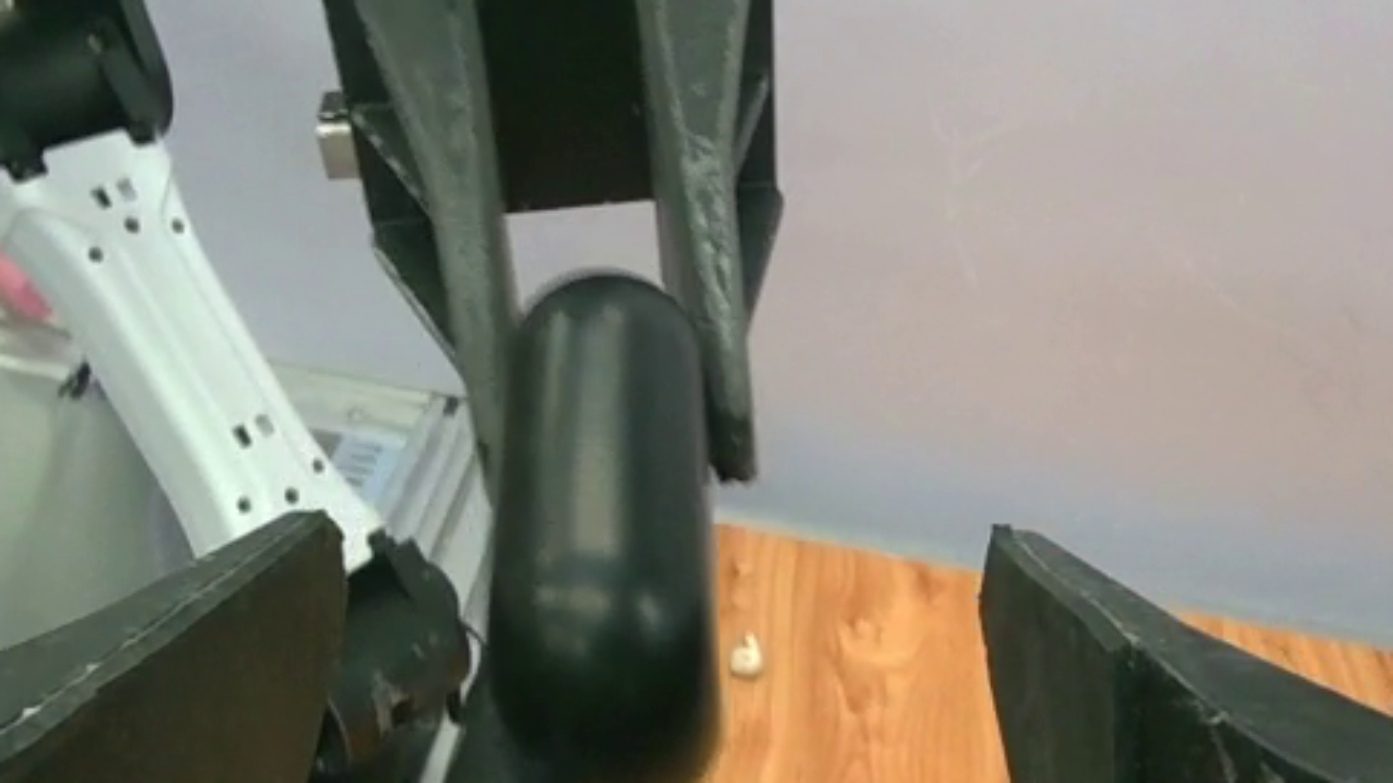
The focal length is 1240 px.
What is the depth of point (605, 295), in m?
0.140
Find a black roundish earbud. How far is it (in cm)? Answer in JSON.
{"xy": [605, 654], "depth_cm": 11.3}
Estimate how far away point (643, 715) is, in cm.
11.4
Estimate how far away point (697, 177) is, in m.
0.159
